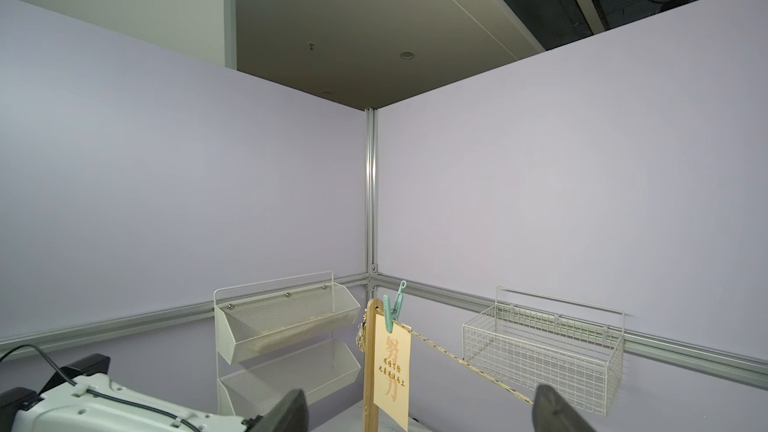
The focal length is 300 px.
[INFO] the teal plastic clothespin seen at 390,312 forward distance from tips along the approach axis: 303 mm.
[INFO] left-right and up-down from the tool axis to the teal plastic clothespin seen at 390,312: 43 mm left; 223 mm down.
